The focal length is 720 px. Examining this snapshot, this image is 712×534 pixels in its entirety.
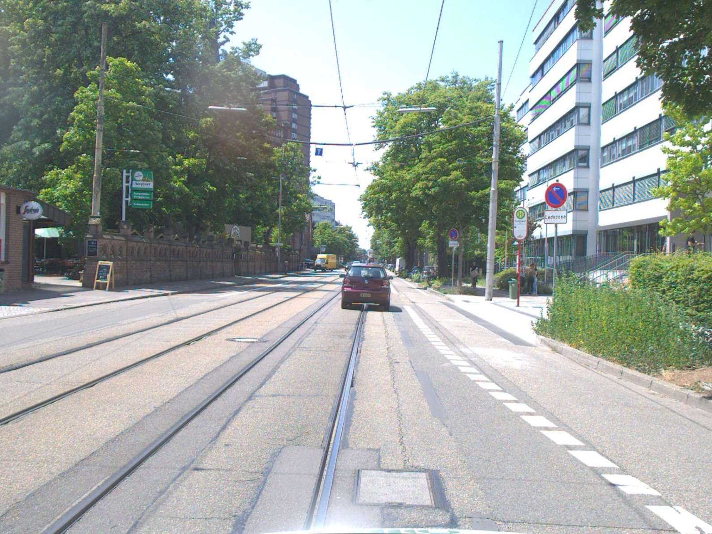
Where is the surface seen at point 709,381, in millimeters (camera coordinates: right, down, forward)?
(4583, 1415, 9257)

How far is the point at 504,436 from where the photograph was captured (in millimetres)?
6383

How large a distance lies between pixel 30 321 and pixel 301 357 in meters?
8.12

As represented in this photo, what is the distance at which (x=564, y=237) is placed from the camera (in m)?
56.4

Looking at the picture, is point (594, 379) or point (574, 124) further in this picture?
point (574, 124)

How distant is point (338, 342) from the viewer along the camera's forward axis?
44.8ft

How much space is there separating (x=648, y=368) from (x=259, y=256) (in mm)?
61689

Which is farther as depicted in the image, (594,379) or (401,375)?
(594,379)

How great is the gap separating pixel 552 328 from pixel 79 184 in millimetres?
25847

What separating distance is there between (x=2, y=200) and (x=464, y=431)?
18.3 m

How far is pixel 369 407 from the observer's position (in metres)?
7.61

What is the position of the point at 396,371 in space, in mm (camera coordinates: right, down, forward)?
(579, 1405, 10155)

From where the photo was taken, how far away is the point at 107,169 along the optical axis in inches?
1428

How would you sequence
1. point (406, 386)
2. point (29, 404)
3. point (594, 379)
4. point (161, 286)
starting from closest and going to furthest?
point (29, 404) → point (406, 386) → point (594, 379) → point (161, 286)

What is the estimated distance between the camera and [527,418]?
729cm

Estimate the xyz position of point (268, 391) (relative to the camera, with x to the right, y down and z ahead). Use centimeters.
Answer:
(-103, 139, 840)

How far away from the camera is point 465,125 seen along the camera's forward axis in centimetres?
3900

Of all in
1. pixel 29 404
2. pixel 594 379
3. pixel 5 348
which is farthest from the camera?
pixel 5 348

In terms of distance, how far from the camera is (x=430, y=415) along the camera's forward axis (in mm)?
7182

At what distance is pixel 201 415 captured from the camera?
278 inches

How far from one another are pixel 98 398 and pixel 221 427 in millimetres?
1870

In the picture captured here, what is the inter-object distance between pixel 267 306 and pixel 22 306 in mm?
7399
